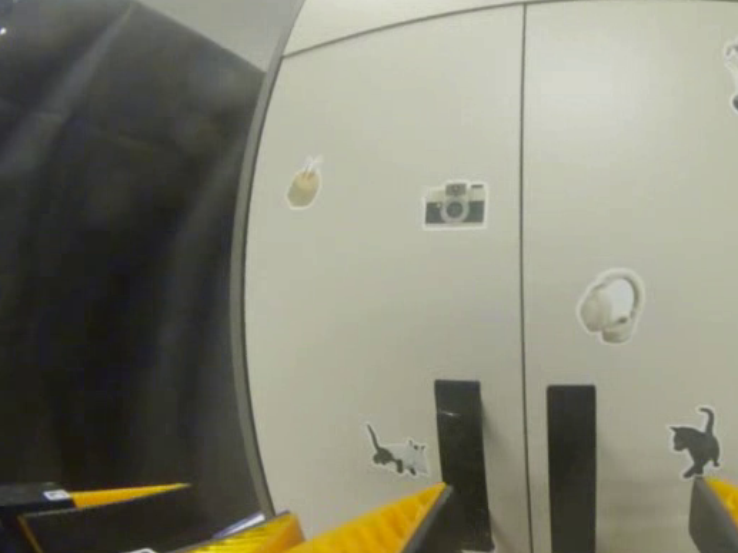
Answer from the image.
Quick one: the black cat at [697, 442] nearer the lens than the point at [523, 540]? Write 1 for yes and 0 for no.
1

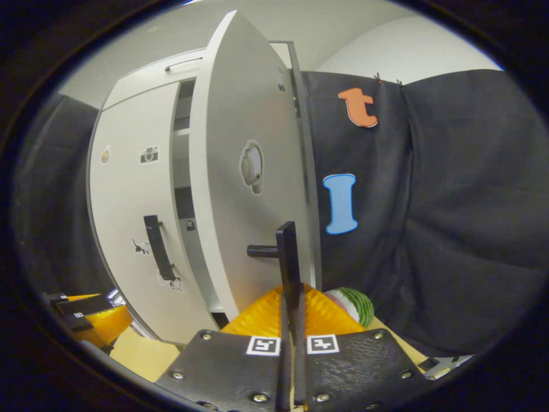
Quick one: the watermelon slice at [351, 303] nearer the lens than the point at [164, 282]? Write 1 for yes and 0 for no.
0

